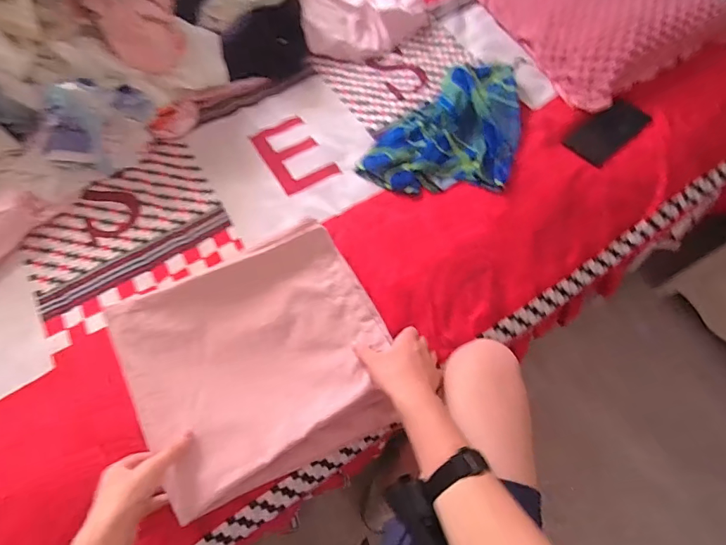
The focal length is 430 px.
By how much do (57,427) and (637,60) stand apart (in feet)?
3.617

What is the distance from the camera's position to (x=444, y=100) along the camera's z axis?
2.612ft

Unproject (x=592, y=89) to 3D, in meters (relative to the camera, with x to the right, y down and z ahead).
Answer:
(0.430, -0.342, 0.805)

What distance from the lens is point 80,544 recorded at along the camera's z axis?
15.26 inches

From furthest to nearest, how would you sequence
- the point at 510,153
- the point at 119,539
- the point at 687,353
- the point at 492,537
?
the point at 687,353, the point at 510,153, the point at 119,539, the point at 492,537

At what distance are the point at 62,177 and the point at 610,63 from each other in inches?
38.96

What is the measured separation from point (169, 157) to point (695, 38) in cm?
101.5

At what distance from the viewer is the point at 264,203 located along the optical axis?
714 mm

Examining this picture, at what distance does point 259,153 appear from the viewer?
2.504 ft

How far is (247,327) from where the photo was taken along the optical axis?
59.7 centimetres

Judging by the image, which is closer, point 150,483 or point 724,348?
point 150,483

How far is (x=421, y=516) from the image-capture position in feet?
1.376

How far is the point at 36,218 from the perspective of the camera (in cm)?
67.7

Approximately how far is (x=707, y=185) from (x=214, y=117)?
0.914 meters

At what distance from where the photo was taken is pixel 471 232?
691 millimetres

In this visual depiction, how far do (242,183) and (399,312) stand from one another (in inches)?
13.60

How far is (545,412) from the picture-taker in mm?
1082

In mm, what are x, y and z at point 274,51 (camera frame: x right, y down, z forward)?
(-176, -436, 849)

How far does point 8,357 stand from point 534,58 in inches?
40.22

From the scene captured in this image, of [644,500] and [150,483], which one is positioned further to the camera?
[644,500]

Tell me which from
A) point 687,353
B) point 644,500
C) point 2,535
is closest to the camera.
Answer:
point 2,535

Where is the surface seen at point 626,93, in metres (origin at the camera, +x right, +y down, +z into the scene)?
(0.495, -0.336, 0.807)

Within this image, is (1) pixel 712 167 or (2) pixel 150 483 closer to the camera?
(2) pixel 150 483
